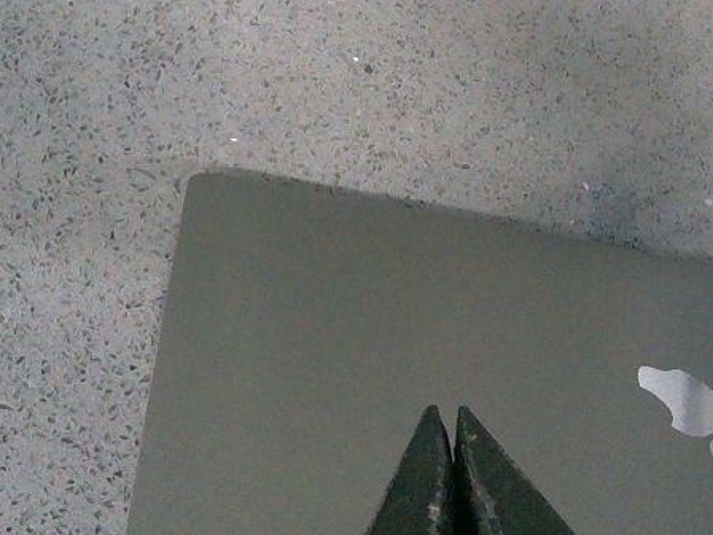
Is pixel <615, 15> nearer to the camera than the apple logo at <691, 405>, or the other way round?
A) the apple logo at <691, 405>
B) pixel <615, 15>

A) the apple logo at <691, 405>

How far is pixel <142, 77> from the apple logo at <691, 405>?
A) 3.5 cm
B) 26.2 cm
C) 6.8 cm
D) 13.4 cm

B) 26.2 cm

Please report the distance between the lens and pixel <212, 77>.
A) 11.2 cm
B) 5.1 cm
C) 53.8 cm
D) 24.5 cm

D) 24.5 cm

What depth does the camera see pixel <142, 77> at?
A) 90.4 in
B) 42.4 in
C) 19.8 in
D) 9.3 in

D) 9.3 in

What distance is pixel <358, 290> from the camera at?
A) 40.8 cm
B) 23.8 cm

B) 23.8 cm

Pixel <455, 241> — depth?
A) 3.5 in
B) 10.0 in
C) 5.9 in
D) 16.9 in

B) 10.0 in

